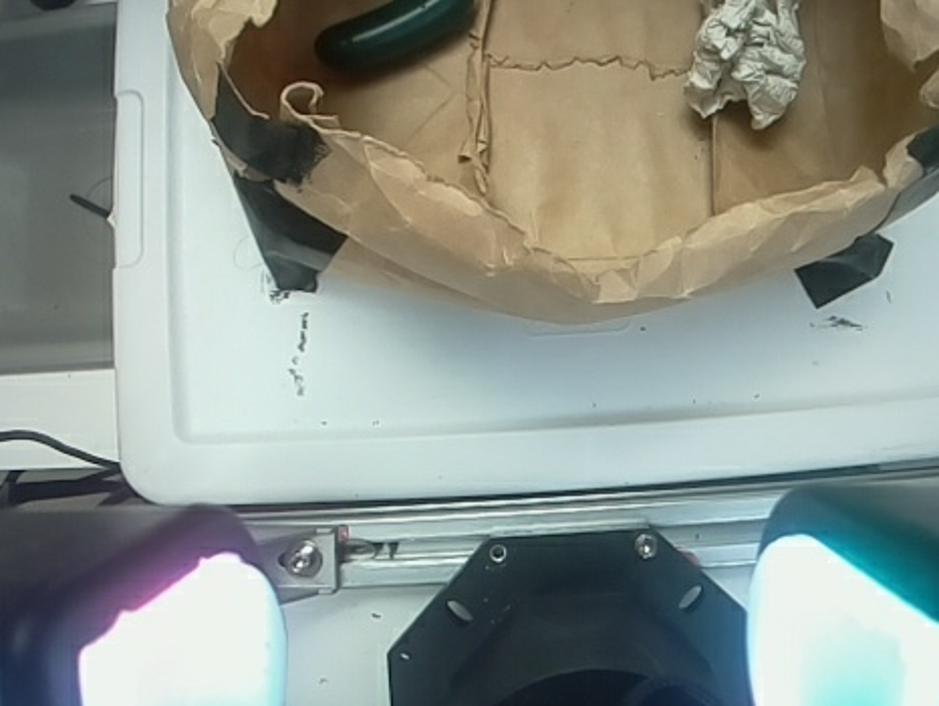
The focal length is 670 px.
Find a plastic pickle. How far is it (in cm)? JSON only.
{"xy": [399, 23], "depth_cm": 28.5}
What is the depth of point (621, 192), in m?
0.30
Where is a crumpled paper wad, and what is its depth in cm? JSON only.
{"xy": [746, 47], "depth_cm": 26.2}
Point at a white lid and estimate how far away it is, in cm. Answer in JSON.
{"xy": [583, 396], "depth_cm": 28.6}
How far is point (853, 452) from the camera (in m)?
0.28
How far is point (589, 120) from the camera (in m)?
0.30
